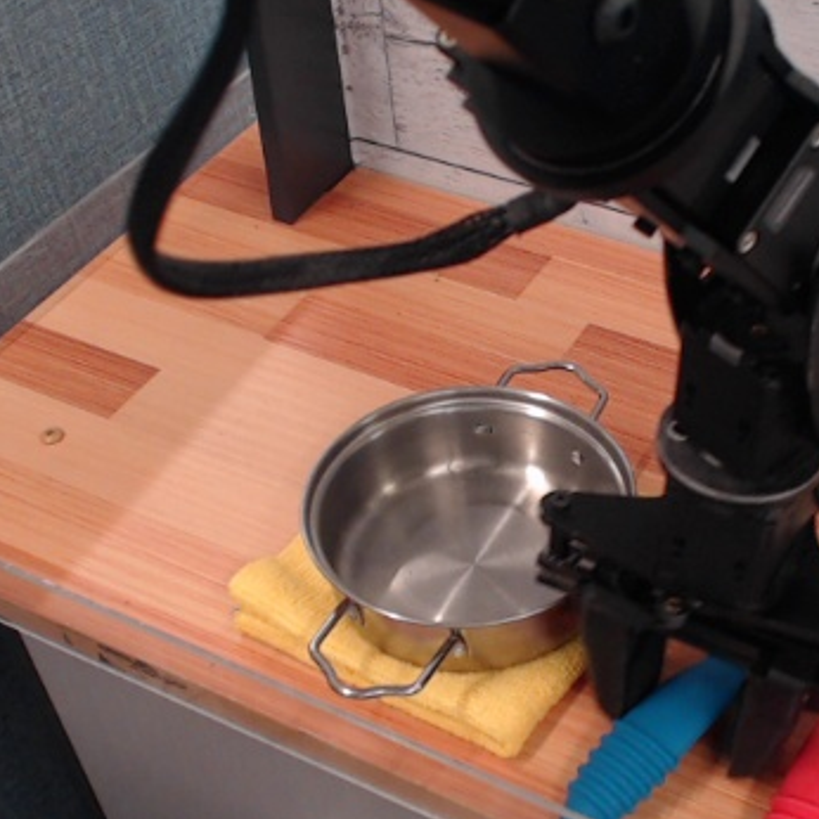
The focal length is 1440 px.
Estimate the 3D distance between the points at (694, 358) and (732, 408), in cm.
1.4
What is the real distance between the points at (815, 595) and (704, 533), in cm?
3.8
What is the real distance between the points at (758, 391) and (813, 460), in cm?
3.4
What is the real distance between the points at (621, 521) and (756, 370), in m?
0.087
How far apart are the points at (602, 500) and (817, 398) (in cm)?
9.7
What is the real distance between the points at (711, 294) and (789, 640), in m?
0.100
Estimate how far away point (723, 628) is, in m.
0.378
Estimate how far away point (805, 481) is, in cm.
32.8
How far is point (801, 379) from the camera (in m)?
0.310
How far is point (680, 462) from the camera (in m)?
0.331
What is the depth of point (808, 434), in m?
0.320
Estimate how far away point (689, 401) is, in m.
0.327
